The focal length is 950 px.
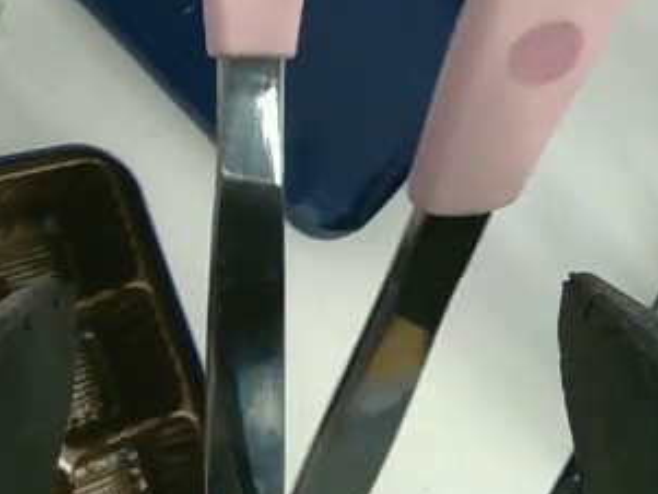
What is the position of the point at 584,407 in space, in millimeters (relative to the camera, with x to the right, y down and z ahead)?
(36, 23, 137)

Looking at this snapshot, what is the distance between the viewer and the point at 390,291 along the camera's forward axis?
0.11 m

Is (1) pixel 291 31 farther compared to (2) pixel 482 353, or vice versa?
(2) pixel 482 353

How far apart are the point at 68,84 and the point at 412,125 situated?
0.16 m

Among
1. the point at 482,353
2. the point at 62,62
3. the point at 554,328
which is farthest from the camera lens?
the point at 554,328

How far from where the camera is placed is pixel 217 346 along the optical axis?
0.474 ft

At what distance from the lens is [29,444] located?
0.13 metres

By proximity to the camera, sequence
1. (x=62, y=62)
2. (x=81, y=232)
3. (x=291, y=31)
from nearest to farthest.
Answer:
(x=291, y=31), (x=81, y=232), (x=62, y=62)

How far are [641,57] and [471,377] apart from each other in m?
0.25

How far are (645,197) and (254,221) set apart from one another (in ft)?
1.41

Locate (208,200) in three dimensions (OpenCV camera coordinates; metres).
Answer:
(-0.048, -0.019, 0.380)

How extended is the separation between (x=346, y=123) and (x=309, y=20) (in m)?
0.05

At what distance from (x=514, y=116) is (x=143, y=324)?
0.23m

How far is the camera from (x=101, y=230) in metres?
0.31

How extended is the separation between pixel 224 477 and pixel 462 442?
28.2 centimetres

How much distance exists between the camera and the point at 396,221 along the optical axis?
1.407ft

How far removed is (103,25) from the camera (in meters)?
0.38

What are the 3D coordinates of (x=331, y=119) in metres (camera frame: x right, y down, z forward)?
(0.001, -0.058, 0.422)

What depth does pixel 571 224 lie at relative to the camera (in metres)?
0.49

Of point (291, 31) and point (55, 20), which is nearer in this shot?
point (291, 31)

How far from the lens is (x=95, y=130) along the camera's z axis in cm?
36.2

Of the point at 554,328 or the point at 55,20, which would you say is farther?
the point at 554,328

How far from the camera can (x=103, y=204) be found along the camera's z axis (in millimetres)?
308
